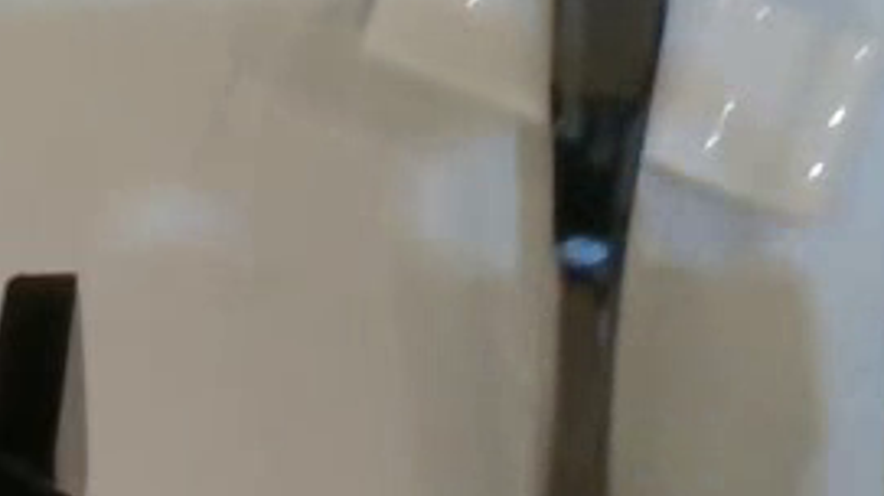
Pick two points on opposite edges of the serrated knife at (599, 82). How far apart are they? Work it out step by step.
Physical size ≈ 1.6 cm
Opposite edges: (550, 80), (655, 85)
Size in the image = √((655 − 550)² + (85 − 80)²) = 105 px
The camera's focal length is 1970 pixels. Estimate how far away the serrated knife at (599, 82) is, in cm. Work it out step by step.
Distance from the camera = focal length × physical size ÷ size in the image = 1970 × 1.6 ÷ 105 = 30.0 cm
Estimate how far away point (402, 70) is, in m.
0.33
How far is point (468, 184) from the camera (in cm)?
32.5
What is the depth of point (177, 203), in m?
0.34
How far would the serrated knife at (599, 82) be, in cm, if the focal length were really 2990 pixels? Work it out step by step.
Distance from the camera = focal length × physical size ÷ size in the image = 2990 × 1.6 ÷ 105 = 45.6 cm
